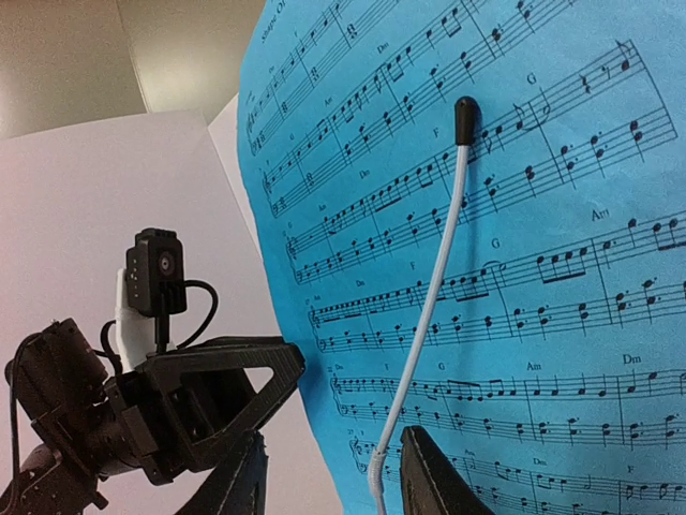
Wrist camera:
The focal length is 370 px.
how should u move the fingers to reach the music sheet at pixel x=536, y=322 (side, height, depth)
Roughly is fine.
right by 5 cm, then up by 3 cm, then forward by 1 cm
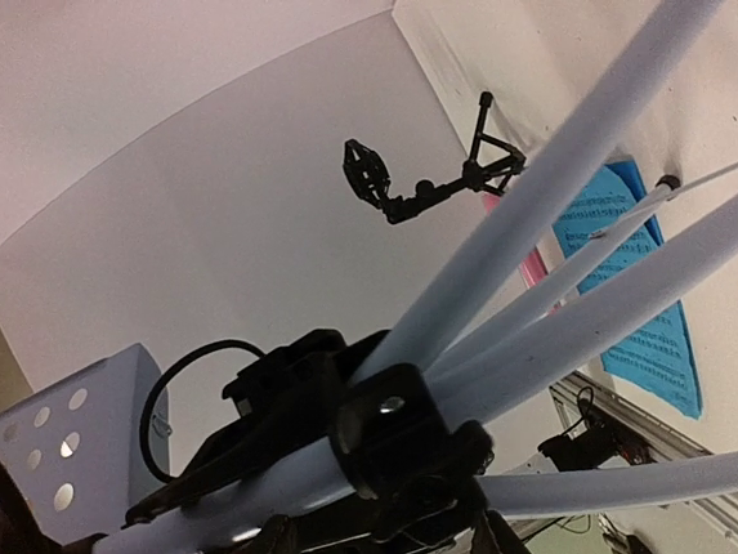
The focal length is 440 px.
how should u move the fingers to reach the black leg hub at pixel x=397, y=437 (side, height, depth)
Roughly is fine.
right by 0 cm, then up by 1 cm, then forward by 2 cm
